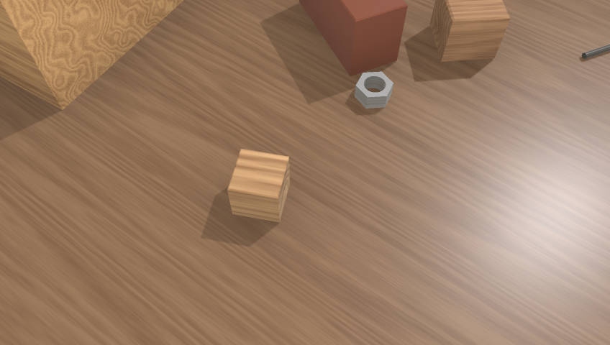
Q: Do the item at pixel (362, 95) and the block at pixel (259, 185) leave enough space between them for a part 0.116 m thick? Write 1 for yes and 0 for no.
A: 0
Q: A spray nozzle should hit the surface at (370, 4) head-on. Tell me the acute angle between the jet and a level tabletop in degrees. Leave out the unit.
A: 90
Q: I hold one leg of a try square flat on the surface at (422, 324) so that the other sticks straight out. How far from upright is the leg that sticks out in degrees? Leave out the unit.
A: 0
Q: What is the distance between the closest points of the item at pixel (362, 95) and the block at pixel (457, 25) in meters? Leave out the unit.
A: 0.042
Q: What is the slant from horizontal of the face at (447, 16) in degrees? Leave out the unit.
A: 89
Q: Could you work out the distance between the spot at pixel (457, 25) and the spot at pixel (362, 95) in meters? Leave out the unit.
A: 0.069
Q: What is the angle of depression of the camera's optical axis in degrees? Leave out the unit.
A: 57
